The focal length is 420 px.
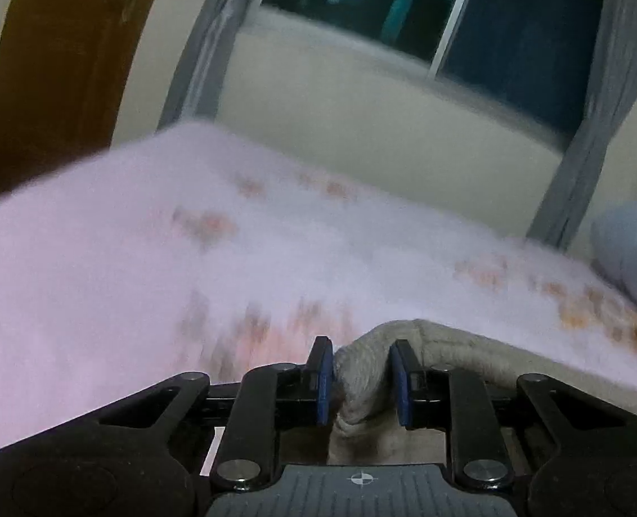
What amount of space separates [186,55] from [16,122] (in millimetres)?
982

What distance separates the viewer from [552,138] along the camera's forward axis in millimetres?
1696

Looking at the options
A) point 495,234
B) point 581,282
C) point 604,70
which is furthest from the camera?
point 604,70

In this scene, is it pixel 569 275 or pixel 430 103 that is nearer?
pixel 569 275

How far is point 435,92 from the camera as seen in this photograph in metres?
1.613

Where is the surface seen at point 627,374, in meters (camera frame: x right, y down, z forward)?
(0.481, 0.190, 0.515)

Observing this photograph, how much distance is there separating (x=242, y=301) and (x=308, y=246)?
21.5 cm

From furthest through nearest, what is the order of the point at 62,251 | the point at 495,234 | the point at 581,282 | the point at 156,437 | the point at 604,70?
the point at 604,70 → the point at 495,234 → the point at 581,282 → the point at 62,251 → the point at 156,437

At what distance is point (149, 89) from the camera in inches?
60.50

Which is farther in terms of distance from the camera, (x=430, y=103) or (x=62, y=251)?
(x=430, y=103)

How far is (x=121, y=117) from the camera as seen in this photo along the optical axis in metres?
1.572

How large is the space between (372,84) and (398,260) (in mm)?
1157

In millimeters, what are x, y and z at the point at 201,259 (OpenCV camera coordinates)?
(-133, 2, 465)

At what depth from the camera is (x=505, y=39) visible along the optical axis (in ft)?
5.153

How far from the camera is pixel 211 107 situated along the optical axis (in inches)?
60.43

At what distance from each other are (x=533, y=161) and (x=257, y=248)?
5.350 feet

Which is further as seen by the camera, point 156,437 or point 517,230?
point 517,230

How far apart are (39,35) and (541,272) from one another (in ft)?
7.170

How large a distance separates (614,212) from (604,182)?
627mm

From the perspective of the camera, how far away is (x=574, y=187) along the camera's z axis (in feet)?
5.402

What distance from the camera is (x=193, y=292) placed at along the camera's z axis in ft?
1.316

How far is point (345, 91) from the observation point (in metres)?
1.596

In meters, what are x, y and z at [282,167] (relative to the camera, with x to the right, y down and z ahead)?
(-0.093, -0.231, 1.055)
